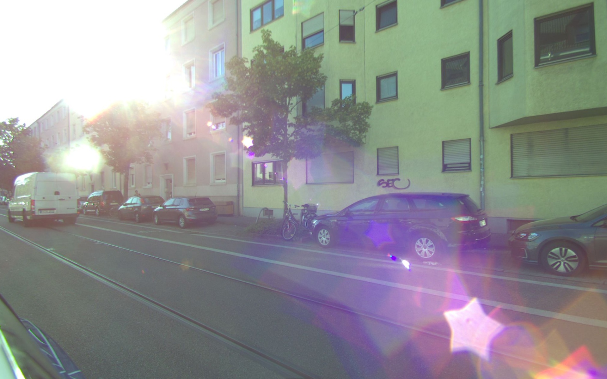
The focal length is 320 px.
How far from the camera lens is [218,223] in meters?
16.0

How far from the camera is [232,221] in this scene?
15.8 meters

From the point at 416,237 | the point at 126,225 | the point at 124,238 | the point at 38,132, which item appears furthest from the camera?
the point at 38,132

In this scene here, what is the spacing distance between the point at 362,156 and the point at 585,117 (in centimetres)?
660

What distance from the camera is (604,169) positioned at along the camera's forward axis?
805 centimetres

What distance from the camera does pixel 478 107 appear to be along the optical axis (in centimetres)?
988

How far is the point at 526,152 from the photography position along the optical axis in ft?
29.9

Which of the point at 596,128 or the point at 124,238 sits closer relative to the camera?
the point at 596,128

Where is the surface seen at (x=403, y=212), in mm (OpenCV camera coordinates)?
(2443, 555, 7383)

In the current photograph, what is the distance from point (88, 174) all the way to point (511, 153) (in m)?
34.1

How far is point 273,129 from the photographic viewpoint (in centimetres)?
1122

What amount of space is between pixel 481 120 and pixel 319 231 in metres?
6.09

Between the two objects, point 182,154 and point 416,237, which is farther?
point 182,154

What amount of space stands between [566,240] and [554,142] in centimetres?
432

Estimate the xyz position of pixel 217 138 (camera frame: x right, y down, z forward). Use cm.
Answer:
(-496, -294, 1921)

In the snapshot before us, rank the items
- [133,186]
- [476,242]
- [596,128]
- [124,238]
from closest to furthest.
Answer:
1. [476,242]
2. [596,128]
3. [124,238]
4. [133,186]

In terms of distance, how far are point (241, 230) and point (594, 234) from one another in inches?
433

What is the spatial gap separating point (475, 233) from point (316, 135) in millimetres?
5833

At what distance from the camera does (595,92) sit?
24.2ft

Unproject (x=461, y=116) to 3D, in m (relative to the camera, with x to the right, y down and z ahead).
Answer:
(5.25, -2.27, 10.16)

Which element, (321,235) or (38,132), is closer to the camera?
(321,235)

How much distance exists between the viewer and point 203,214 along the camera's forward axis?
14.8 meters

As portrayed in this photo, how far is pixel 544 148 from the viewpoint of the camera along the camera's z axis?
29.1 feet
